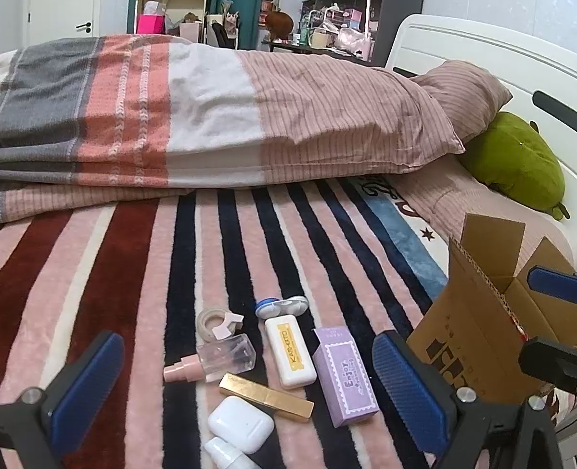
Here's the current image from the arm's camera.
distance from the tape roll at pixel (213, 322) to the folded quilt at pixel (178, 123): 34.5 cm
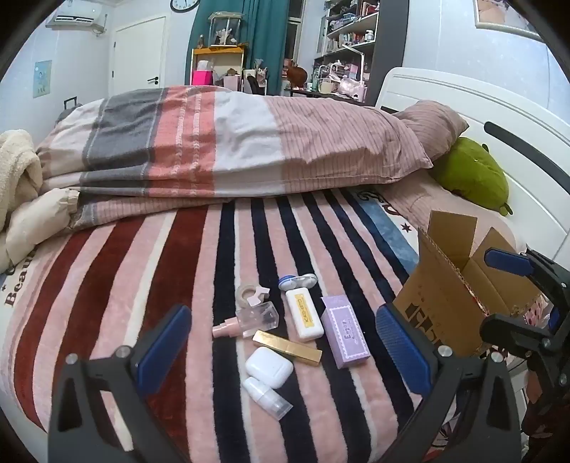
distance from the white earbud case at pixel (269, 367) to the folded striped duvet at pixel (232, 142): 46.8 cm
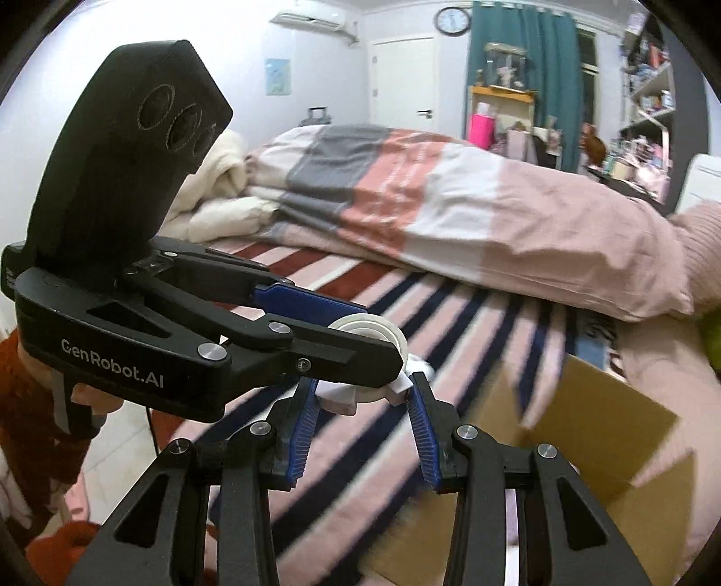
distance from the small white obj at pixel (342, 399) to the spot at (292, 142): 80.5 cm
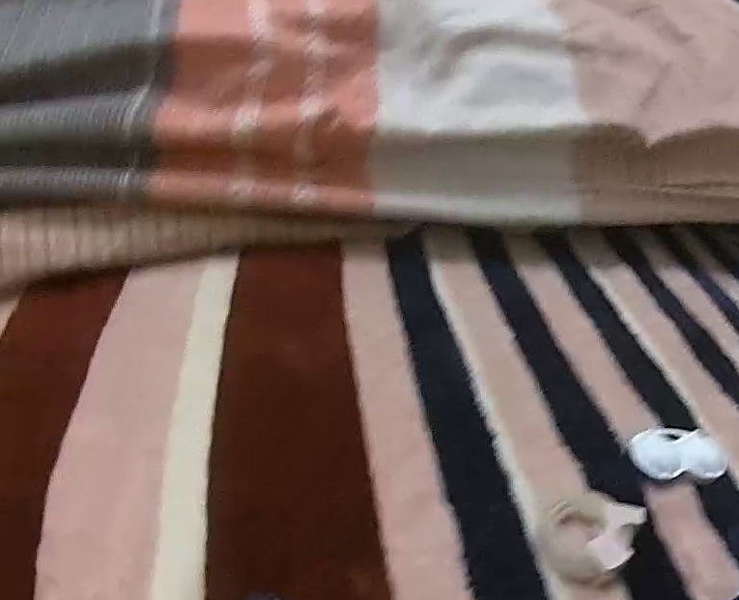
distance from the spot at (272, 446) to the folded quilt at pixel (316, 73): 27.4 cm
